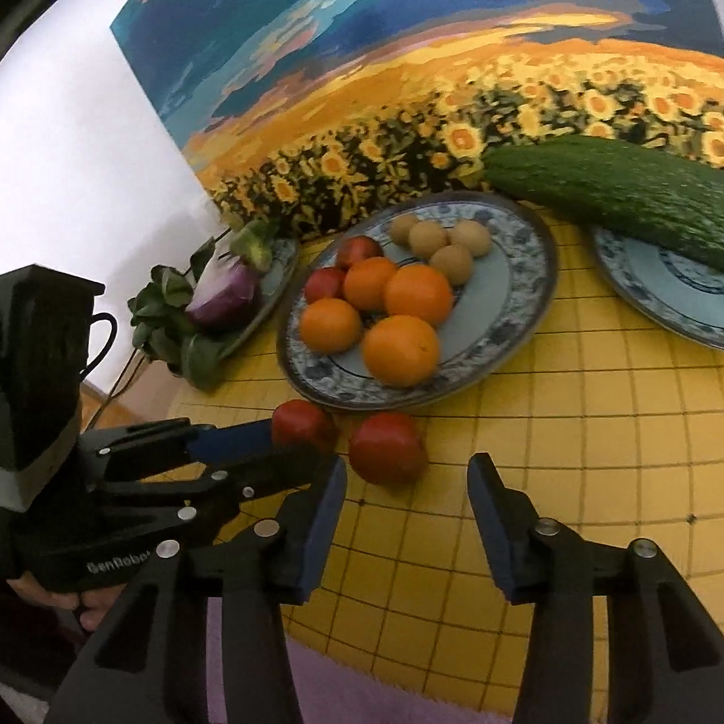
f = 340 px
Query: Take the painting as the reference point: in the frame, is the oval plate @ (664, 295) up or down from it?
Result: Down
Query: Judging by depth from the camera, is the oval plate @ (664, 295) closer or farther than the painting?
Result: Closer
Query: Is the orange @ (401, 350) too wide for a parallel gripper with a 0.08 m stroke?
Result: No
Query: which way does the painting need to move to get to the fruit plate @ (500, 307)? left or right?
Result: Right
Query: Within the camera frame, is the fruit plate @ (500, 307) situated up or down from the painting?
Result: Down
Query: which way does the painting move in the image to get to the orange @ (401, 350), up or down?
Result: Down
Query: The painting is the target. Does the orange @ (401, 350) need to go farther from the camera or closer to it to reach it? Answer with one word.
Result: Farther
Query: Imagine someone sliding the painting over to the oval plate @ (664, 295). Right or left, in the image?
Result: Right
